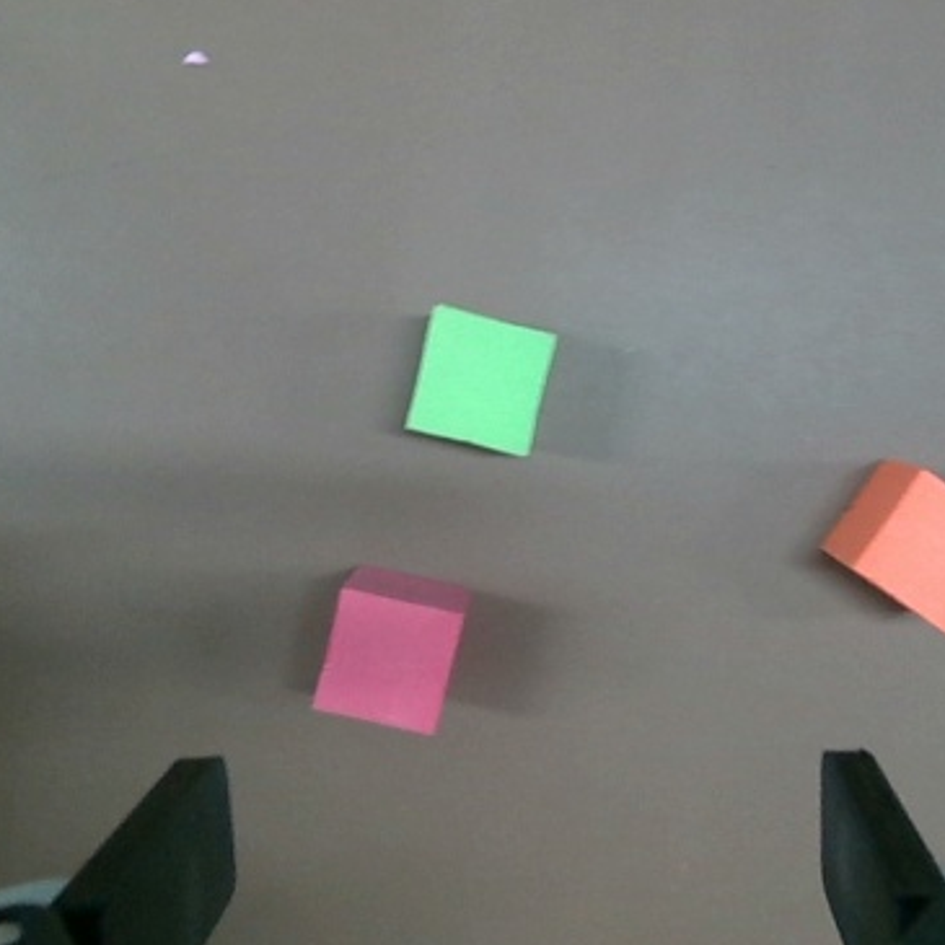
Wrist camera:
How far does the pink cube at (389, 661) sit from the gripper fingertips?
32.5 centimetres
How far apart are the fingertips and the block at (912, 537)?
35.3 centimetres
